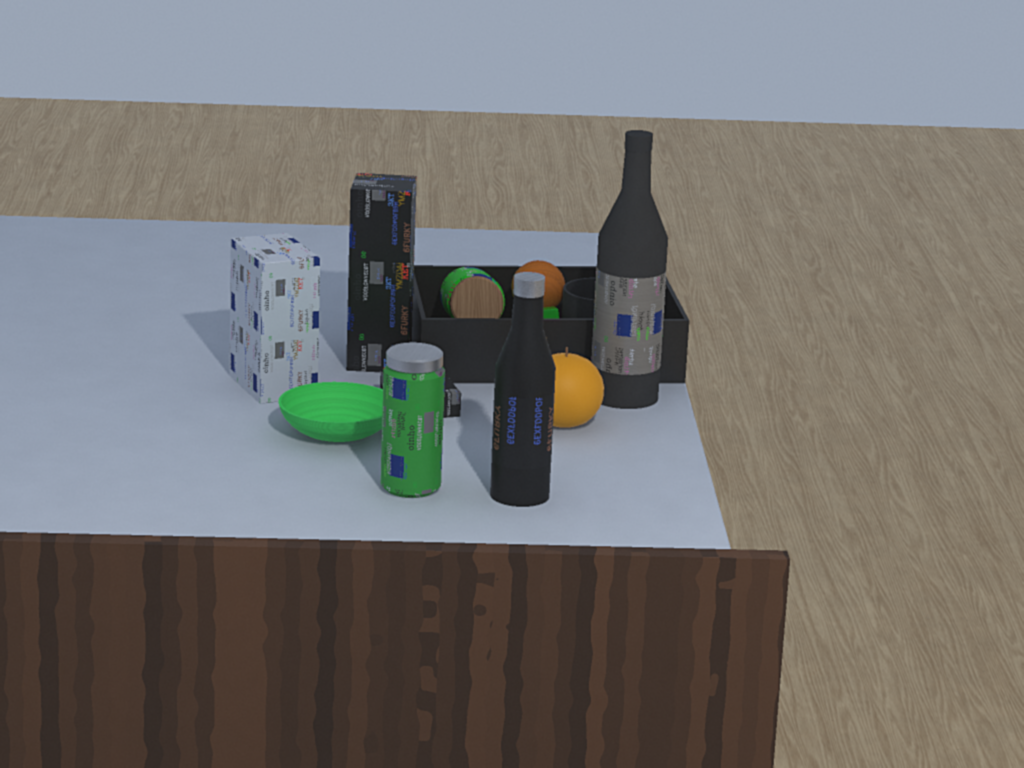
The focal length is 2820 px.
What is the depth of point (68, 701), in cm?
242.8
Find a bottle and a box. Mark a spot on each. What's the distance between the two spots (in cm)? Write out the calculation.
Bottle: pixel (631, 286), depth ~ 303.8 cm
Box: pixel (380, 268), depth ~ 312.3 cm
Difference in the image plane ~ 27.5 cm
Depth difference = 312.3 - 303.8 = 8.5 cm
Straight-line distance = sqrt(difference in the image plane**2 + depth difference**2) = sqrt(27.5**2 + 8.5**2) = 28.8 cm
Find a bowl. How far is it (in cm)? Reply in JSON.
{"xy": [334, 410], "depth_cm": 301.7}
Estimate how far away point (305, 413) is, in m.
3.00
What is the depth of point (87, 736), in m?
2.44
